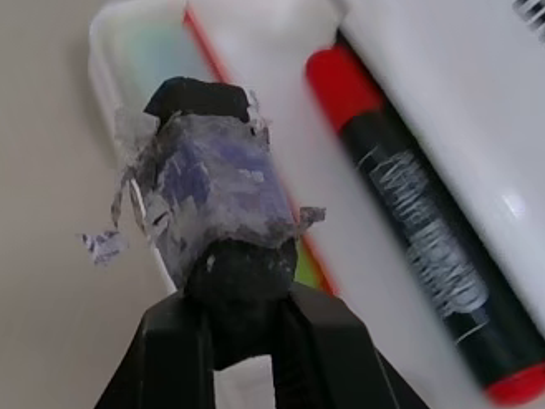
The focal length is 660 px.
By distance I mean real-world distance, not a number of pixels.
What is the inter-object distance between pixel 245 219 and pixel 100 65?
5.88 inches

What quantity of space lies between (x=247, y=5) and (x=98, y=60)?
60 millimetres

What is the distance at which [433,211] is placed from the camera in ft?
0.63

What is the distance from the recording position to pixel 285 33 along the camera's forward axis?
24.6cm

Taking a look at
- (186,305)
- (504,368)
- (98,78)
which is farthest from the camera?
(98,78)

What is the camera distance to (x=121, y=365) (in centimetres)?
7.3

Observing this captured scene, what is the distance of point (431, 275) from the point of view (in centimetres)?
18.7

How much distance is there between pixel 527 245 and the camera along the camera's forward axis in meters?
0.19

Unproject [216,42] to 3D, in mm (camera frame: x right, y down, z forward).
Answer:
(-21, -58, 239)

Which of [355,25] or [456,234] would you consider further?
[355,25]

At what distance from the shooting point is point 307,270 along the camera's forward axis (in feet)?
0.61

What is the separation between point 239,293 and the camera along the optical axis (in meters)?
0.09

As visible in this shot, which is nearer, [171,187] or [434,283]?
[171,187]

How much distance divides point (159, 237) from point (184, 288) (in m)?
0.01

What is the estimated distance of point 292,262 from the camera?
9.1 cm

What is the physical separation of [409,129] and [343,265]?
0.152 feet

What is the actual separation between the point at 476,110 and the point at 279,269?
0.426ft

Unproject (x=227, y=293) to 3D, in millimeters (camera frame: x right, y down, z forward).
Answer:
(-6, 12, 86)

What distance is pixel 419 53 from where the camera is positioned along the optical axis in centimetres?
21.4

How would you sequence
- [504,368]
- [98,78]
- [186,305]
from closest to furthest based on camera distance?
[186,305] → [504,368] → [98,78]

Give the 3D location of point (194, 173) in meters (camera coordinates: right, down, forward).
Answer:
(-0.011, -0.004, 0.093)

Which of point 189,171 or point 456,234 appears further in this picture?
point 456,234

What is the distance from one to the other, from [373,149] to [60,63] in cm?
11.5
